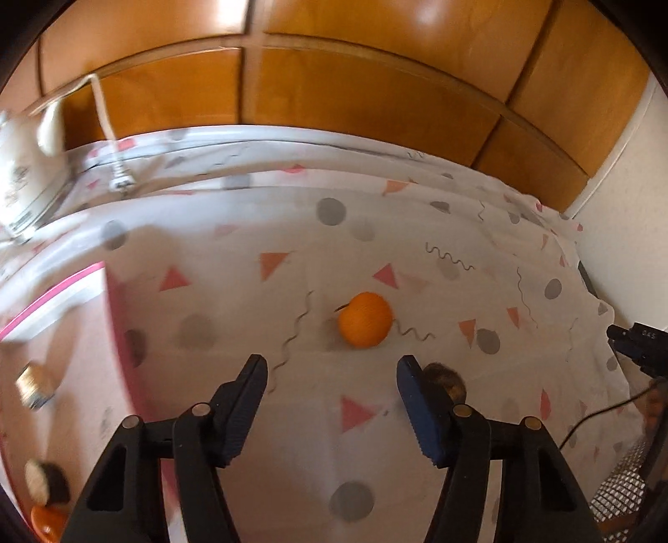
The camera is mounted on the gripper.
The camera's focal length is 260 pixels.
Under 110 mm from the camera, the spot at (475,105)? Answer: Nope.
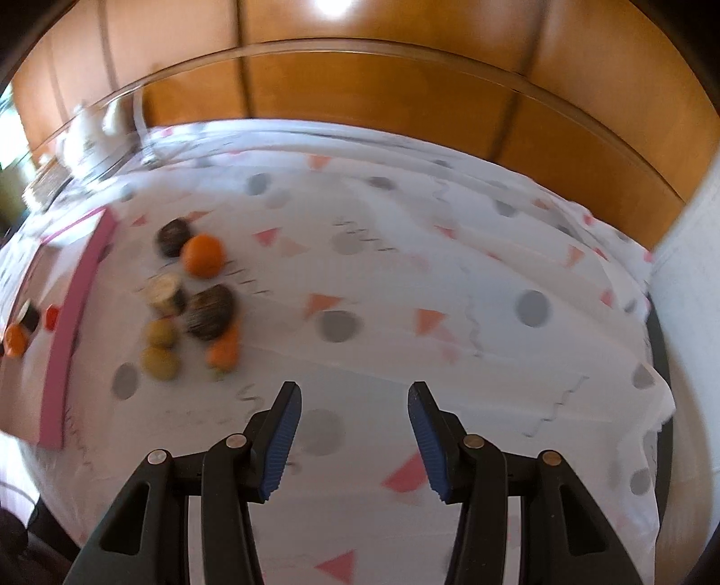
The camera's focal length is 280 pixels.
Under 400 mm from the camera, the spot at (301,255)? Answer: Yep.
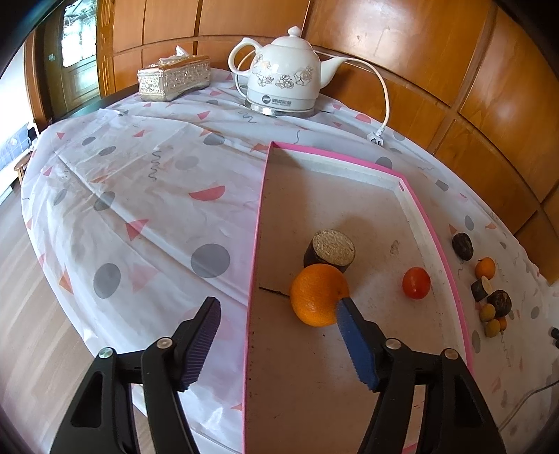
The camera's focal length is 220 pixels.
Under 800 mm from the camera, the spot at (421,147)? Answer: Yep.
